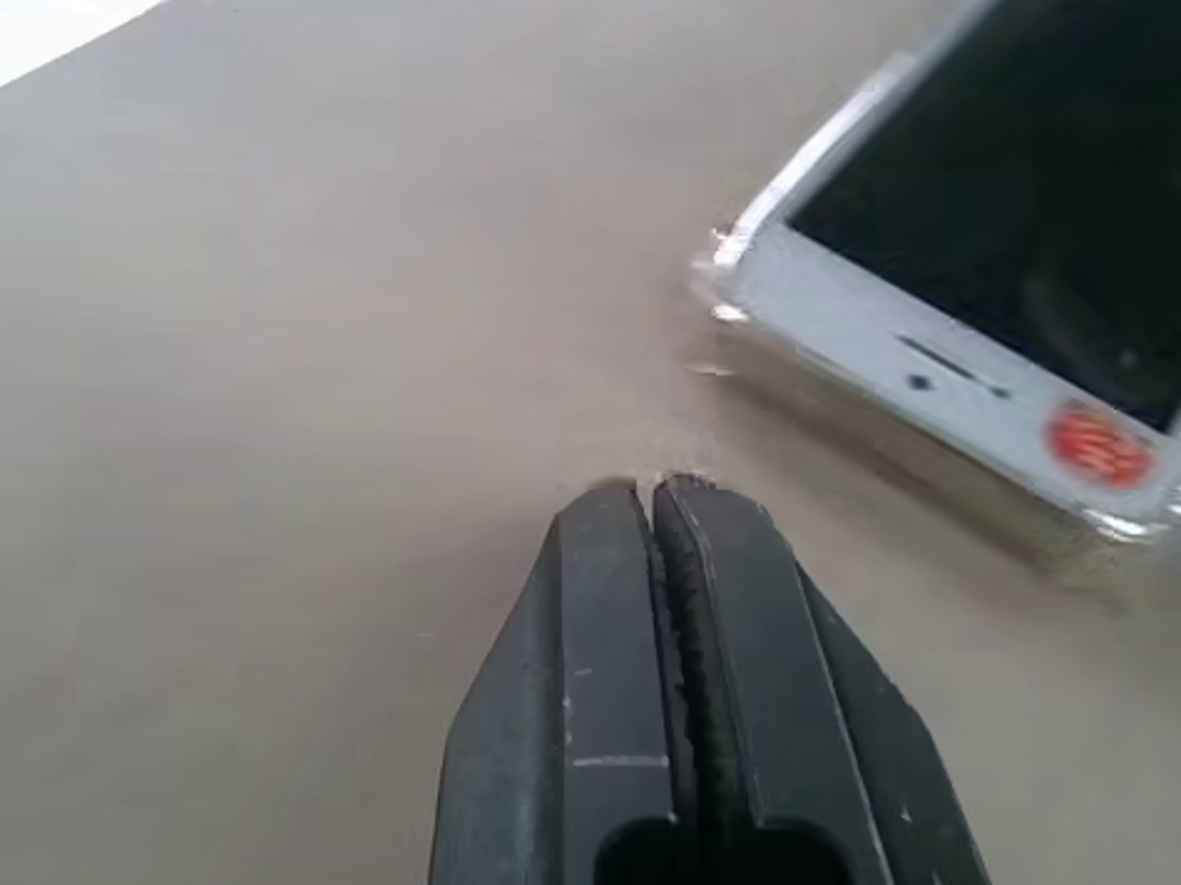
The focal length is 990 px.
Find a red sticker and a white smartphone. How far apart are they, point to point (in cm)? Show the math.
Red sticker: at (1090, 438), depth ≈ 11.0 cm
White smartphone: at (990, 307), depth ≈ 11.9 cm
Difference in the image plane ≈ 1.8 cm
Depth difference = 11.9 − 11.0 = 0.9 cm
Straight-line distance = √(difference in the image plane² + depth difference²) = √(1.8² + 0.9²) = 2.0 cm
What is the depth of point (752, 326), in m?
0.12
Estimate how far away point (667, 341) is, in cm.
12.5
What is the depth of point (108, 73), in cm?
14.2
